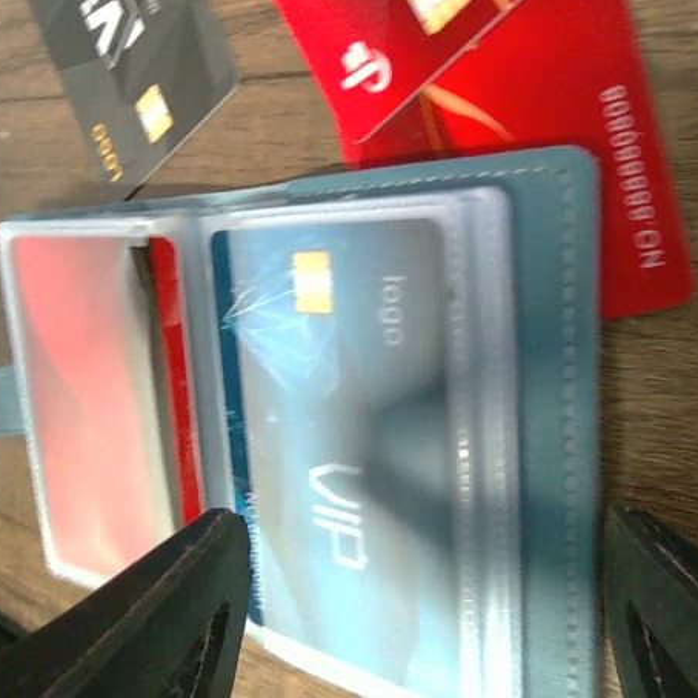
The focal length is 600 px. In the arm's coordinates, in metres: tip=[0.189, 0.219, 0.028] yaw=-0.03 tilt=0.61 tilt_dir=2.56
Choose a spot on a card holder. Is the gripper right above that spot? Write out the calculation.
Card holder: pixel (349, 358)
Where the gripper would land: (443, 531)
Gap right in the picture: about -0.018 m
Gap up in the picture: about 0.028 m
Picture right, in the arm's axes = (cos(yaw), sin(yaw)) = (cos(-0.03), sin(-0.03)) = (1.000, -0.030)
Picture up, in the arm's axes = (-sin(yaw), cos(yaw)) = (0.030, 1.000)
Move = gap right * picture right + gap up * picture up = -0.018 * (1.000, -0.030) + 0.028 * (0.030, 1.000) = (-0.017, 0.029) m
Goal = tip + move = (0.189, 0.219) + (-0.017, 0.029) = (0.172, 0.248) m
Distance to move = sqrt((-0.017)^2 + 0.029^2) = 0.034 m
Lined up (within 0.02 m)? 0.034 >= 0.02, so no
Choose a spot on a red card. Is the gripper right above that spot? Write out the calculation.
Red card: pixel (377, 25)
Where the gripper would land: (443, 531)
Gap right in the picture: about -0.019 m
Gap up in the picture: about 0.086 m
Picture right, in the arm's axes = (cos(yaw), sin(yaw)) = (cos(-0.03), sin(-0.03)) = (1.000, -0.030)
Picture up, in the arm's axes = (-sin(yaw), cos(yaw)) = (0.030, 1.000)
Move = gap right * picture right + gap up * picture up = -0.019 * (1.000, -0.030) + 0.086 * (0.030, 1.000) = (-0.016, 0.087) m
Goal = tip + move = (0.189, 0.219) + (-0.016, 0.087) = (0.173, 0.306) m
Distance to move = sqrt((-0.016)^2 + 0.087^2) = 0.088 m
Lined up (within 0.02 m)? 0.088 >= 0.02, so no
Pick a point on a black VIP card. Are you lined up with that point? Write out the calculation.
Black VIP card: pixel (134, 37)
Where the gripper would land: (443, 531)
Gap right in the picture: about -0.087 m
Gap up in the picture: about 0.096 m
Picture right, in the arm's axes = (cos(yaw), sin(yaw)) = (cos(-0.03), sin(-0.03)) = (1.000, -0.030)
Picture up, in the arm's axes = (-sin(yaw), cos(yaw)) = (0.030, 1.000)
Move = gap right * picture right + gap up * picture up = -0.087 * (1.000, -0.030) + 0.096 * (0.030, 1.000) = (-0.084, 0.099) m
Goal = tip + move = (0.189, 0.219) + (-0.084, 0.099) = (0.105, 0.318) m
Distance to move = sqrt((-0.084)^2 + 0.099^2) = 0.130 m
Lined up (within 0.02 m)? 0.130 >= 0.02, so no
